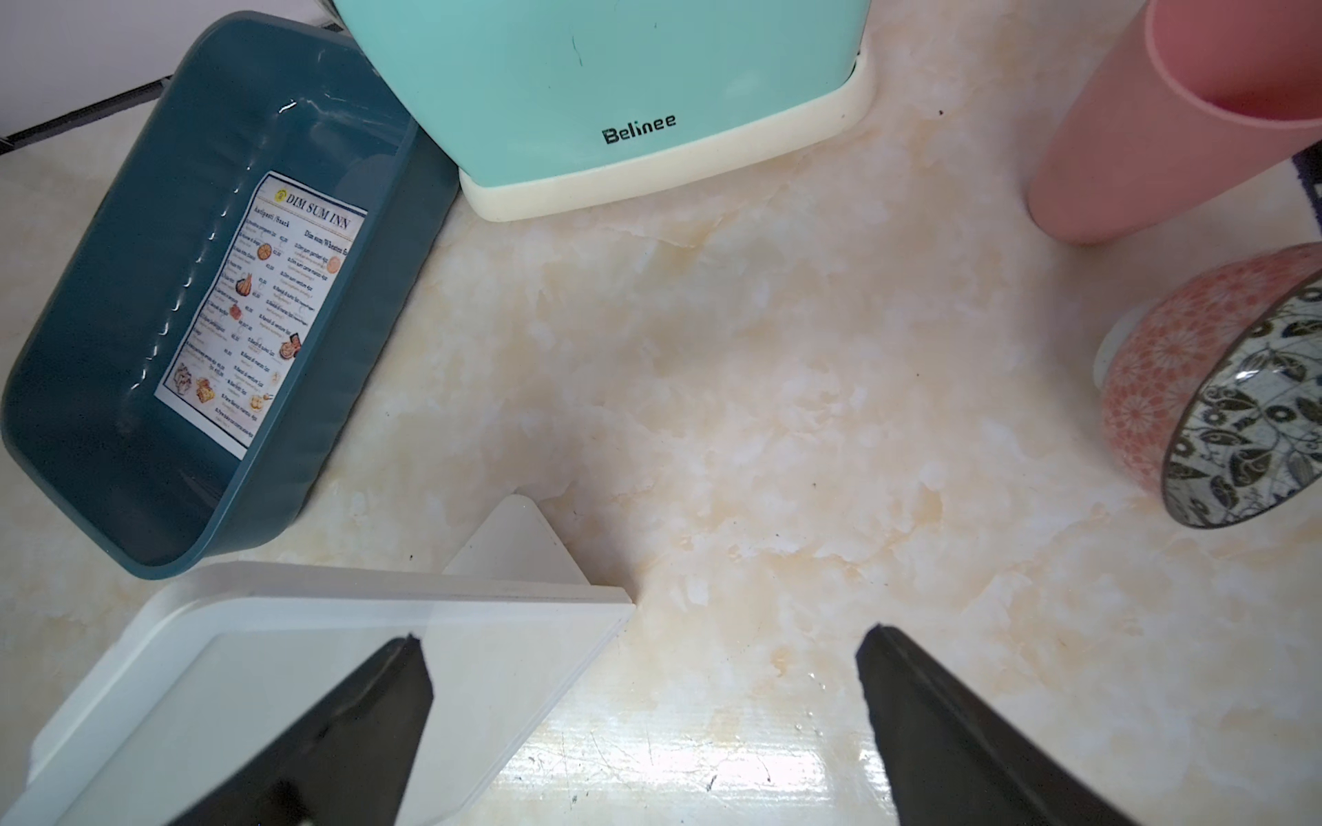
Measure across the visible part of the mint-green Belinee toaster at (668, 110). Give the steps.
Real size ~ 26.8 cm
Edges: (410, 110), (866, 110)
Size in the image = 866 - 410 = 456 px
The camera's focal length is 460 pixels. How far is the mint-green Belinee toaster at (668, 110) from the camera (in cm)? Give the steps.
Distance from the camera = focal length * real size / size in the image = 460 * 26.8 / 456 = 27.0 cm
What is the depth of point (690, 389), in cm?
30.2
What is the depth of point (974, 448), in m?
0.259
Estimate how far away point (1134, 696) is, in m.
0.224
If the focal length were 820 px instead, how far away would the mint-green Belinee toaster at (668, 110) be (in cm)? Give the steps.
Distance from the camera = focal length * real size / size in the image = 820 * 26.8 / 456 = 48.2 cm
